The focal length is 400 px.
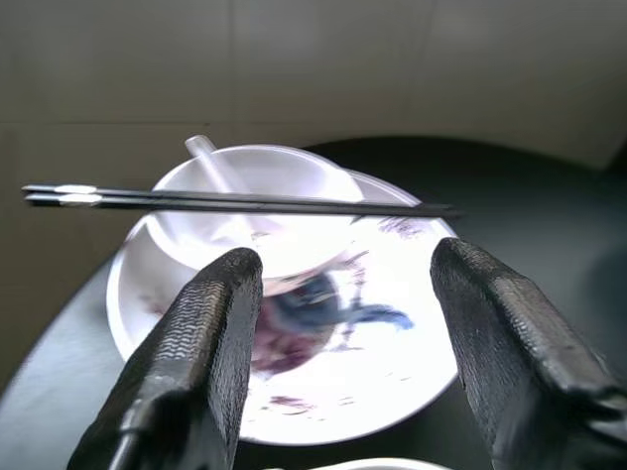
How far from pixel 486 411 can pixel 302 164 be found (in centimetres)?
23.6

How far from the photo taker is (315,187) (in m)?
0.29

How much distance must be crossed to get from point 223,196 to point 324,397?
131 mm

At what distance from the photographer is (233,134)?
43.0cm

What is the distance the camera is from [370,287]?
11.04 inches

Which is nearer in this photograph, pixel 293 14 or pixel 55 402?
pixel 55 402

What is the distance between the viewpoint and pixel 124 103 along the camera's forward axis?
38.8 cm

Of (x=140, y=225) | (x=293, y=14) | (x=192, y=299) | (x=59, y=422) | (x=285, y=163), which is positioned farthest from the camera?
(x=293, y=14)

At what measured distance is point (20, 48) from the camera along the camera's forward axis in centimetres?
34.1

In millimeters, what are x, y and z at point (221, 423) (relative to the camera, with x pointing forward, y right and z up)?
(66, -15, -31)

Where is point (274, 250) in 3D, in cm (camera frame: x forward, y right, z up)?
(28.1, -2.8, -1.1)

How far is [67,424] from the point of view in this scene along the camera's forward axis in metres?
0.20

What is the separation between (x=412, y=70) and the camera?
1.381 feet

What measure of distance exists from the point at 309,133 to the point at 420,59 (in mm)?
139

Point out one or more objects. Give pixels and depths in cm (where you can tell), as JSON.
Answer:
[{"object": "bowl", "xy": [284, 175], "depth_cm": 29.6}, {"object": "chopsticks", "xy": [235, 201]}]

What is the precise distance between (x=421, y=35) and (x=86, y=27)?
310 millimetres

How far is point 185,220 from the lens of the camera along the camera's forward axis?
26.3 cm

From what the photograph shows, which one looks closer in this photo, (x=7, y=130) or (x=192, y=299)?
(x=192, y=299)
